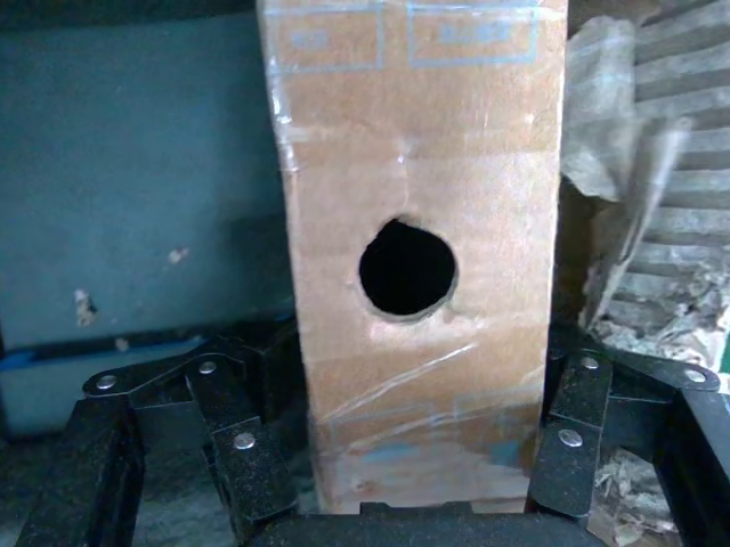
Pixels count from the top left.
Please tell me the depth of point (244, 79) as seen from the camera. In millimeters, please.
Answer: The camera is 299 mm from point (244, 79).
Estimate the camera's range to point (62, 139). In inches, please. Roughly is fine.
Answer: Looks like 11 in.
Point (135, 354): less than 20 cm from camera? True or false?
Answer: false
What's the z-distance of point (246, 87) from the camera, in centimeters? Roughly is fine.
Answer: Somewhere near 30 cm.
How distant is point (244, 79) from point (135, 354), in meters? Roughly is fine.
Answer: Around 0.18 m, point to point.
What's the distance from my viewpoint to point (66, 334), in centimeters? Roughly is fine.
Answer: 31 cm, roughly.
